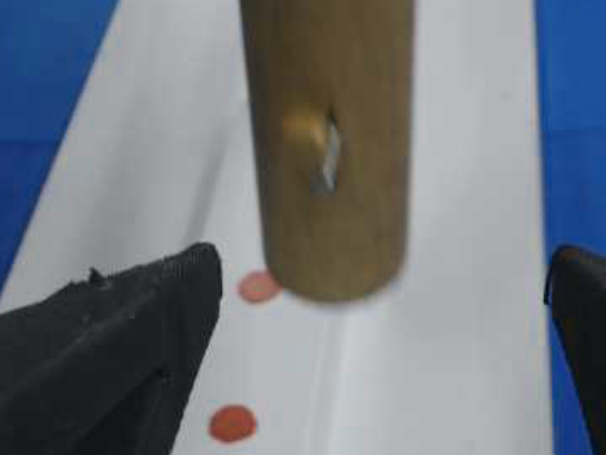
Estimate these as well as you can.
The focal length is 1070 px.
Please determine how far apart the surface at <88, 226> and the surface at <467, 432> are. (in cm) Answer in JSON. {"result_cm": 19.5}
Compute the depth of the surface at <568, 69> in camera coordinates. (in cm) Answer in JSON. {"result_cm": 52.4}
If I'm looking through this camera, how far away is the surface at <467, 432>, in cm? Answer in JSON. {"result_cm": 38.1}
